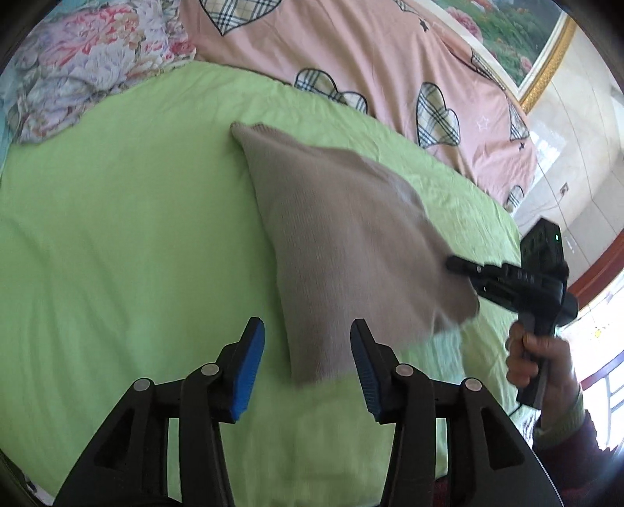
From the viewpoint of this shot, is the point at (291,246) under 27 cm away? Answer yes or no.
Yes

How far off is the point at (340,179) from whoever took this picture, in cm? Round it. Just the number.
24

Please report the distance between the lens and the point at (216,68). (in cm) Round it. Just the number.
37

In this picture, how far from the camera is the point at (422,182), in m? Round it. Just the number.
0.51

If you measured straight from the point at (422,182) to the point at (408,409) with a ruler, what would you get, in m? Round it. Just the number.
0.56

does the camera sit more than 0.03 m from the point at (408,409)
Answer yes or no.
Yes

